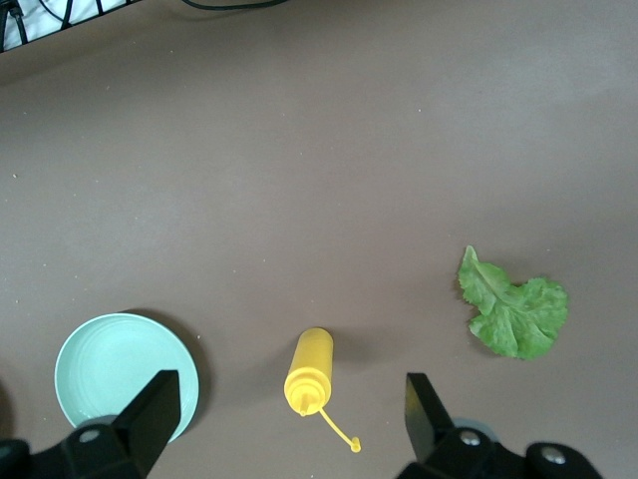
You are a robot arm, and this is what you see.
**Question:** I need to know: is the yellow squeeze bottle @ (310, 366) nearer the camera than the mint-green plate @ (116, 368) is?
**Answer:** yep

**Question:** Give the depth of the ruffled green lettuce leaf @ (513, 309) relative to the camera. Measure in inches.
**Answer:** 19 in

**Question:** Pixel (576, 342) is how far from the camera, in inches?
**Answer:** 20 in

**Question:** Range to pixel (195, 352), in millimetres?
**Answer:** 533 mm

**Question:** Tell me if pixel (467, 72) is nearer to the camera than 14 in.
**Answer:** nope

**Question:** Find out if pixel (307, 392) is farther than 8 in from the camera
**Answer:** yep

